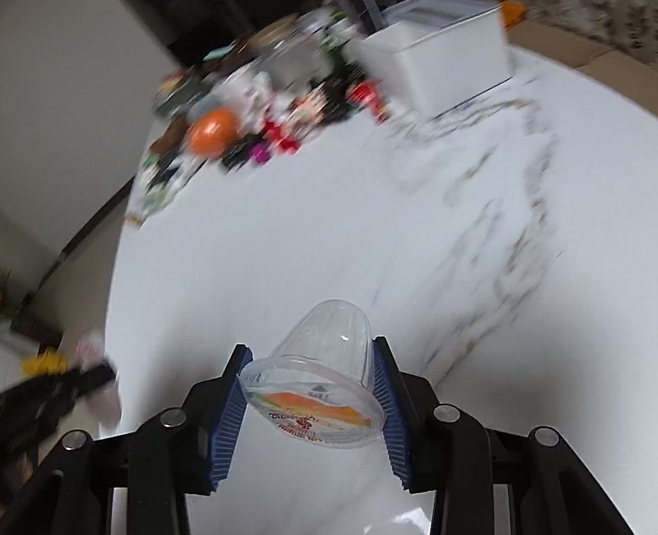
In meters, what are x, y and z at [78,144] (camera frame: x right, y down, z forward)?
(-2.302, -1.153, 2.417)

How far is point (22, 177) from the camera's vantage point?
228.3cm

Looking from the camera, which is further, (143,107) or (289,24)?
(143,107)

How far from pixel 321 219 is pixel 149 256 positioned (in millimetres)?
320

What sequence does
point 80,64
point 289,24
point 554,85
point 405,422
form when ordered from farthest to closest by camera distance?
1. point 80,64
2. point 289,24
3. point 554,85
4. point 405,422

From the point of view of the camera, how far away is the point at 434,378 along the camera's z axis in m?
0.227

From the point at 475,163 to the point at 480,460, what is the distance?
0.317 m

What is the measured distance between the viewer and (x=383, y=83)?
41.2 cm

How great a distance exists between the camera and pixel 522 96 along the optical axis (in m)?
0.337

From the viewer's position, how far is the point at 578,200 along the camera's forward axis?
0.789 ft

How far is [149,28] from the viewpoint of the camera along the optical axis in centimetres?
208.3

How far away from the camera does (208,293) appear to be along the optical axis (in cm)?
38.7

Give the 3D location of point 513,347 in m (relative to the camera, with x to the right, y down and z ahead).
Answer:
(0.129, 0.055, 0.212)

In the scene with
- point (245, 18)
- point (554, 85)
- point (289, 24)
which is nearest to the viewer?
point (554, 85)

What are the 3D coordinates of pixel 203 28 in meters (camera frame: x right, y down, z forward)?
(-1.163, -2.279, 2.527)

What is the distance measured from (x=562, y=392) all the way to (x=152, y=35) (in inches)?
127.78

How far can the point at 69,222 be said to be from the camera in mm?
2843

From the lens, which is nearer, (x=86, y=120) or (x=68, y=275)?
(x=86, y=120)

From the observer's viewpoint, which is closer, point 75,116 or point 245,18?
point 75,116

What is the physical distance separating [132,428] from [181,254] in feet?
0.827

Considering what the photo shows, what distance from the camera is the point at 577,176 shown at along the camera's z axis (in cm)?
25.2

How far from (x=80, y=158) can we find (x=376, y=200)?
11.025ft

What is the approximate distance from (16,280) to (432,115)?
15.109 feet
